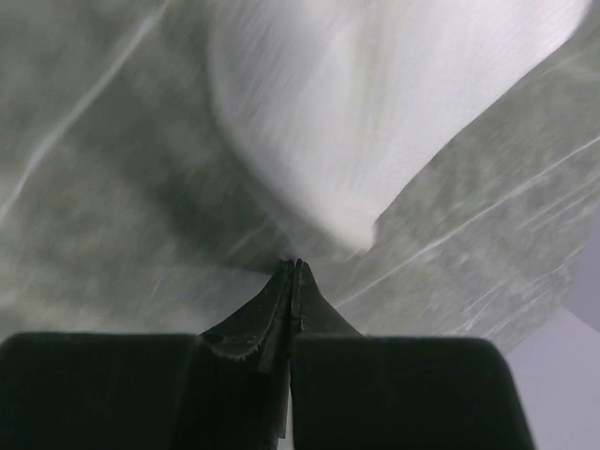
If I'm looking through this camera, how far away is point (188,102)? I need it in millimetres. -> 93mm
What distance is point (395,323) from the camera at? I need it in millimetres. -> 236mm
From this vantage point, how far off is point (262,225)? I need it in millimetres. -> 130mm
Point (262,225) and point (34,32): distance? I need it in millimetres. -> 80mm
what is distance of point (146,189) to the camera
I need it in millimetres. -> 101mm
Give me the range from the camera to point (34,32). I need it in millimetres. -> 71mm
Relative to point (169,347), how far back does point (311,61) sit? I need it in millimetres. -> 65mm
